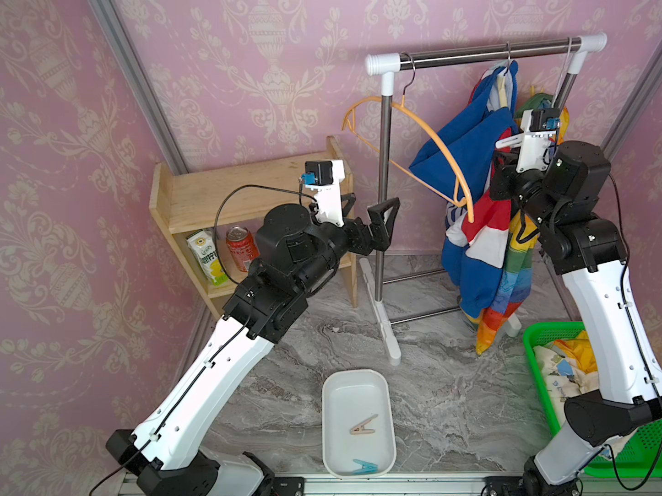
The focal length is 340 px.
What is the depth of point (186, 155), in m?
0.979
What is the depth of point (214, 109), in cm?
87.7
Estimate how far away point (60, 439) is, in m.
0.619
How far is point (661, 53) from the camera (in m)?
0.751
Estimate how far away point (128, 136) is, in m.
0.792
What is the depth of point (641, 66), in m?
0.794
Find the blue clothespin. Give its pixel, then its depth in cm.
(366, 468), 78.8 cm
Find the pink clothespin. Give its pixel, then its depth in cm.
(359, 429), 83.8 cm
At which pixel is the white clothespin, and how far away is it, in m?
(335, 426), 0.852 m
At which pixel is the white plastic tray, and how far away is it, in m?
(359, 422), 0.852 m
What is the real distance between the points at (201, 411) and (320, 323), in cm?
64.6
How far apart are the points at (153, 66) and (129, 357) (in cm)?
69.1
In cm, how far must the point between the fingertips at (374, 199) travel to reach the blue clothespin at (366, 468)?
60.9
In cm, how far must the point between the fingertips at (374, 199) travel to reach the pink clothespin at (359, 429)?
56.7
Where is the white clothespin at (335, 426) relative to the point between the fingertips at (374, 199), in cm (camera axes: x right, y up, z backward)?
-9.2, -49.7, -28.2
